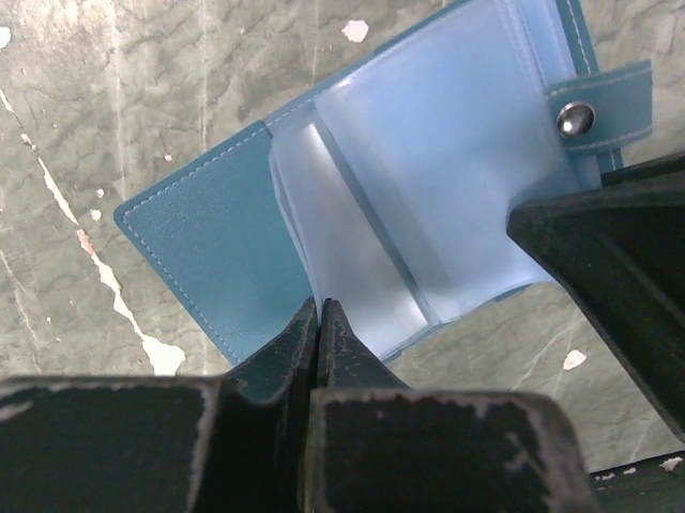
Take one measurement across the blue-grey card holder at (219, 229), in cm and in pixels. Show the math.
Physical span ≈ 15.8 cm
Edges: (184, 305), (594, 58)
Span in pixels = √((594 − 184)² + (305 − 58)²) = 479 px
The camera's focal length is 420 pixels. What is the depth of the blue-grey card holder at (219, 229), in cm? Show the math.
Distance = focal length × physical span / span in pixels = 420 × 15.8 / 479 = 13.9 cm
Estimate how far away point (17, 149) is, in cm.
14.3
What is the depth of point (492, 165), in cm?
13.1
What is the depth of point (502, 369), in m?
0.183
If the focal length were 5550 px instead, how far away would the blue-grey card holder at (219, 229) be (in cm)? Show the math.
Distance = focal length × physical span / span in pixels = 5550 × 15.8 / 479 = 183.1 cm
